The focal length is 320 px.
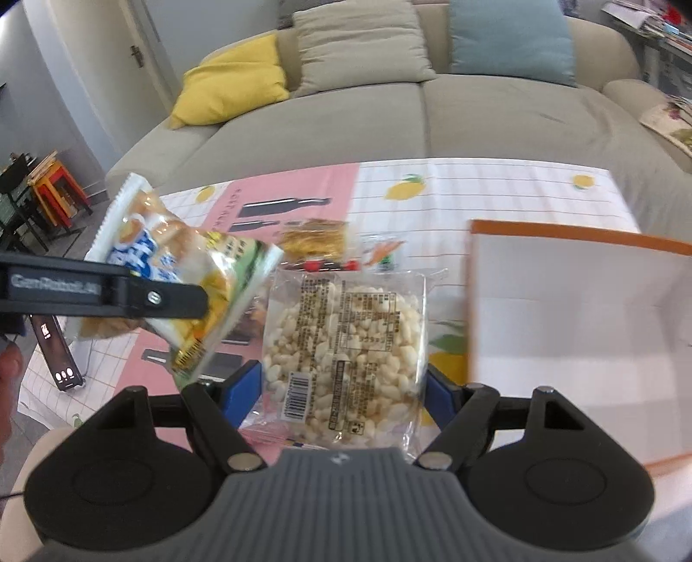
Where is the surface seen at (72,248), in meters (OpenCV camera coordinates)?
(-1.914, -0.312, 1.698)

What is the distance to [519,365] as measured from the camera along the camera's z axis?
0.285 meters

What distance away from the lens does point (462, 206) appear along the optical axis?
448 mm

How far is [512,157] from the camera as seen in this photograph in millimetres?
515

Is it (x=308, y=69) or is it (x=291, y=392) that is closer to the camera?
(x=291, y=392)

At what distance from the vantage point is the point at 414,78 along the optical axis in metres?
0.825

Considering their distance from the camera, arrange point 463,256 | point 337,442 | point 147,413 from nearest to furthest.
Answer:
point 147,413 → point 337,442 → point 463,256

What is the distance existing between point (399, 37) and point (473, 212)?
78.8 centimetres

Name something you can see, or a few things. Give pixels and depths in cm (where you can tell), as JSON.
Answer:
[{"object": "small cola bottle", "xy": [328, 265]}, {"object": "open orange box", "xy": [575, 311], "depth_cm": 29.9}, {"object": "beige sofa", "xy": [389, 121], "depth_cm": 68.3}, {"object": "phone", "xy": [56, 354]}, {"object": "yellow noodle bag", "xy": [313, 238], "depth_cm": 41.2}]

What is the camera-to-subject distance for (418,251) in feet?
1.346

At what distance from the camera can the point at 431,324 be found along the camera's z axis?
0.342 m

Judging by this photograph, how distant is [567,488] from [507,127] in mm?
732

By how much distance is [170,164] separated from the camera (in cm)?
85.4

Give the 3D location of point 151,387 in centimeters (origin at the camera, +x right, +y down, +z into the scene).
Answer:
(-25.4, 12.7, 36.6)

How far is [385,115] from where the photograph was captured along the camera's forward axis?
70.1cm

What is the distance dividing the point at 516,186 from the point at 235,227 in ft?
1.585

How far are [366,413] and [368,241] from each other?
1.128ft

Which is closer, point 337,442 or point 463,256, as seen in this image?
point 337,442
